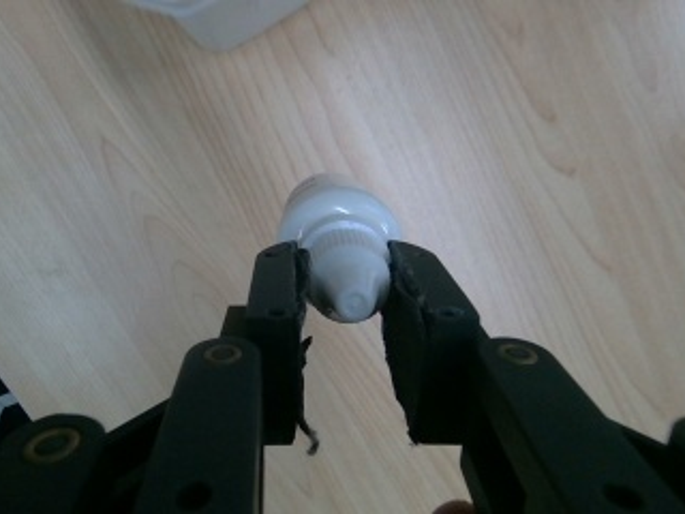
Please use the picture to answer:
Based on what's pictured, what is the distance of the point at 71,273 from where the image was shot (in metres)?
0.25

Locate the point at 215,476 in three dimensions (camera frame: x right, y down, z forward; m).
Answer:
(-0.014, 0.024, 0.049)

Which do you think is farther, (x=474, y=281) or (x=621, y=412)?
(x=621, y=412)

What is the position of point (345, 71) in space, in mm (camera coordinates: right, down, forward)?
(1, -97, 245)

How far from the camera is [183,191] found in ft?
0.81

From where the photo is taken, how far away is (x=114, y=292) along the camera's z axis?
25.4cm

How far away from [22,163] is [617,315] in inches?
13.95

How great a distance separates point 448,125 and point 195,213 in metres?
0.15

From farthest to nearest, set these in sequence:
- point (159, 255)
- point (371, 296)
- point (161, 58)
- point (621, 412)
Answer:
point (621, 412), point (159, 255), point (161, 58), point (371, 296)

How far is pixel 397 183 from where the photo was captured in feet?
0.86

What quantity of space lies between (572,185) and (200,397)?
269mm

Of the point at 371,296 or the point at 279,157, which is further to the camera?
the point at 279,157

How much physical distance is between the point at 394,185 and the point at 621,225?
138 millimetres

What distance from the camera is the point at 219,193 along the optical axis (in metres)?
0.25

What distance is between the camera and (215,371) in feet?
0.22

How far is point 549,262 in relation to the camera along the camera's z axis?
0.933 feet

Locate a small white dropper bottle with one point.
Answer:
(339, 230)

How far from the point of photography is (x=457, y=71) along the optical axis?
0.830ft
